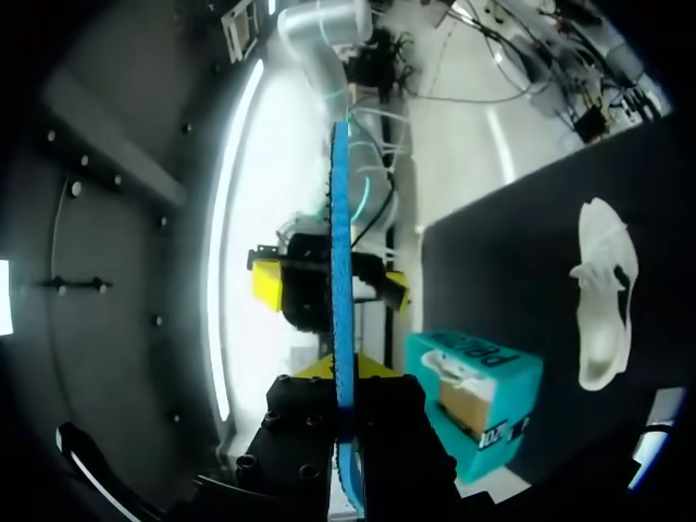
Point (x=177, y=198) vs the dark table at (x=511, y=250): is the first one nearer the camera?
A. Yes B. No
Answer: B
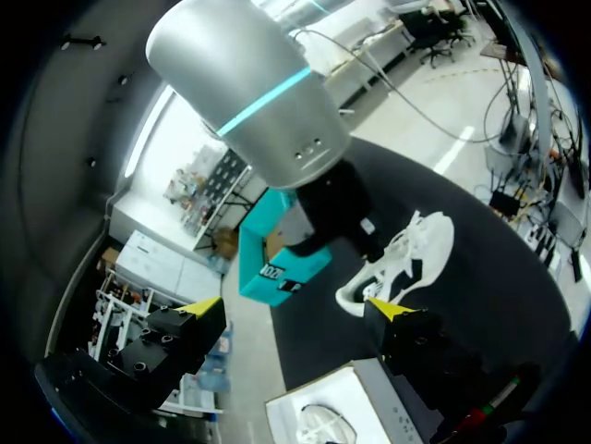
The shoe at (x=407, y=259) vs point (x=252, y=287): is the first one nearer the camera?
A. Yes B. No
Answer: A
